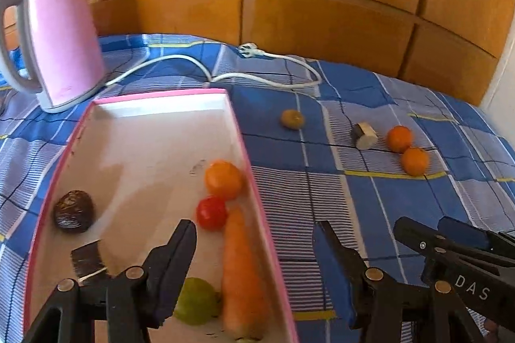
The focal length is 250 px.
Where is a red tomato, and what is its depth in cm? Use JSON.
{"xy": [211, 213], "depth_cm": 18.1}
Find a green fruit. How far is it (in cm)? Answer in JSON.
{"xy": [197, 301], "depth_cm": 13.0}
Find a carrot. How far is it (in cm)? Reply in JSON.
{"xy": [242, 277], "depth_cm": 14.7}
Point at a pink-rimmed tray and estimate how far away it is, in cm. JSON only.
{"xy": [162, 154], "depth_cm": 25.4}
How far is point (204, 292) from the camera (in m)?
0.136
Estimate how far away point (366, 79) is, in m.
0.439
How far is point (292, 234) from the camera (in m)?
0.203
